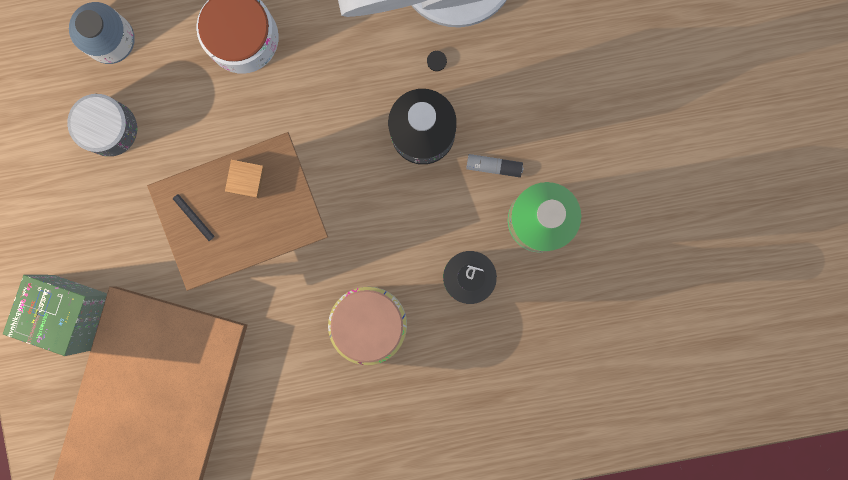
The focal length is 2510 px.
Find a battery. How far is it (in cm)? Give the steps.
Pixel: (494, 165)
Edge pixels: (467, 161), (522, 170)
Size in the image = sqrt((522 - 467)^2 + (170 - 161)^2) = 56 px
Physical size: about 6.6 cm
Distance from the camera = focal length * physical size / size in the image = 2510 * 6.6 / 56 = 295.8 cm
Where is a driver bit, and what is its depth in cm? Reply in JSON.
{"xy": [193, 217], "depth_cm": 281.1}
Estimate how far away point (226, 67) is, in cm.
290.1
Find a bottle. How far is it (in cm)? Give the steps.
Pixel: (422, 126)
Edge pixels: (388, 127), (456, 127)
Size in the image = 456 - 388 = 68 px
Physical size: about 7.5 cm
Distance from the camera = focal length * physical size / size in the image = 2510 * 7.5 / 68 = 276.8 cm
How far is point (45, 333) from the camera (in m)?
2.739
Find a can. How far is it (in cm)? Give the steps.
Pixel: (102, 125)
Edge pixels: (89, 150), (114, 100)
Size in the image = sqrt((114 - 89)^2 + (150 - 100)^2) = 56 px
Physical size: about 6.3 cm
Distance from the camera = focal length * physical size / size in the image = 2510 * 6.3 / 56 = 282.4 cm
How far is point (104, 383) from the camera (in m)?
2.899
